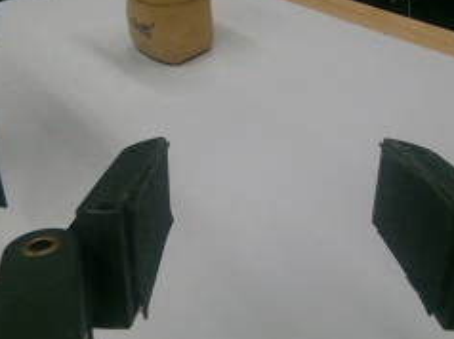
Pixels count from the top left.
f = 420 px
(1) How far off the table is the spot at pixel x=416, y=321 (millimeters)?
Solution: 0 mm.
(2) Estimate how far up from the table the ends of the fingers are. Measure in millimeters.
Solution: 112 mm.
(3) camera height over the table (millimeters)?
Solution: 192 mm.
